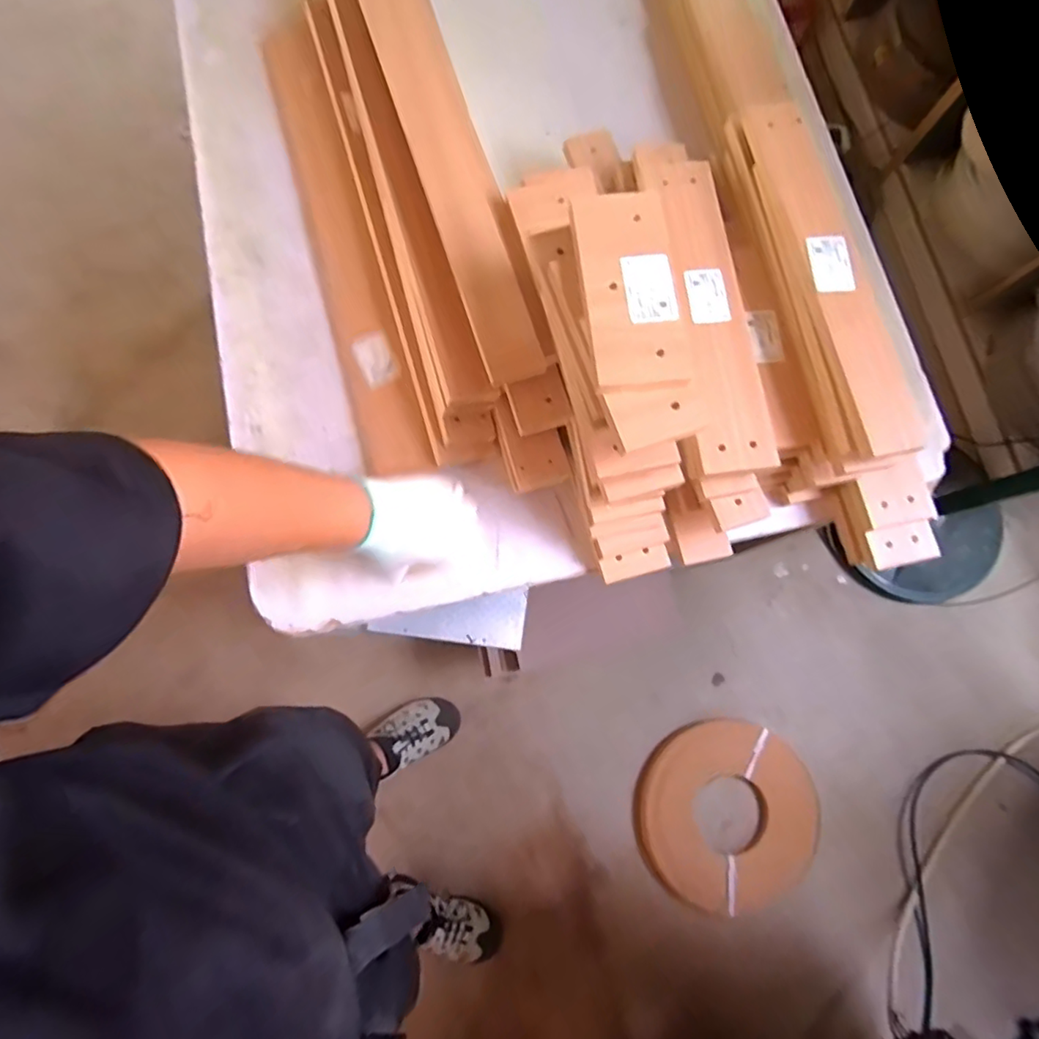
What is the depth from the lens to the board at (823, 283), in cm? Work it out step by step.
Opposite edges: (754, 107), (882, 458)
Physical span across the view ≈ 38.2 cm
Apparent span = √((882 − 754)² + (458 − 107)²) = 374 px
Focal length ≈ 580 px
Distance = focal length × physical span / apparent span = 580 × 38.2 / 374 = 59.2 cm
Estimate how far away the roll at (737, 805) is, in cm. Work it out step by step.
Opposite edges: (725, 717), (727, 917)
Physical span across the view ≈ 45.1 cm
Apparent span = √((727 − 725)² + (917 − 717)²) = 200 px
Distance = focal length × physical span / apparent span = 580 × 45.1 / 200 = 130.8 cm
